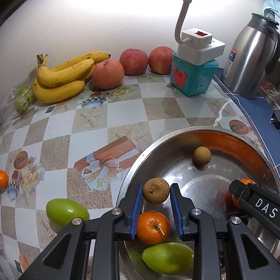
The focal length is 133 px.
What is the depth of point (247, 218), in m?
0.120
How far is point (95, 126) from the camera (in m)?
0.198
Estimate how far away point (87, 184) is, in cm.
15.3
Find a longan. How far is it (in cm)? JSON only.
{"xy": [156, 190], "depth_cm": 10.8}
